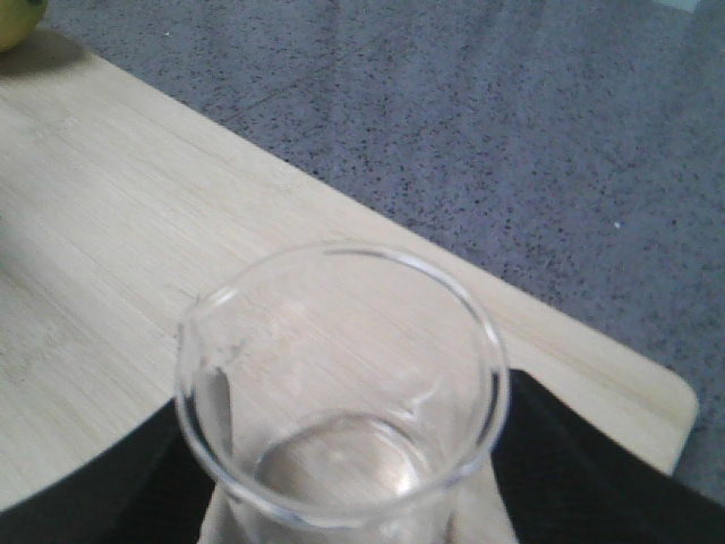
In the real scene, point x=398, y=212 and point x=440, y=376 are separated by 4.0 inches, point to point.
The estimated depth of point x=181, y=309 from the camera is 6.5 inches.
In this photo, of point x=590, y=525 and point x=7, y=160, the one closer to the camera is point x=590, y=525.
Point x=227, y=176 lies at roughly 8.3 inches from the camera.
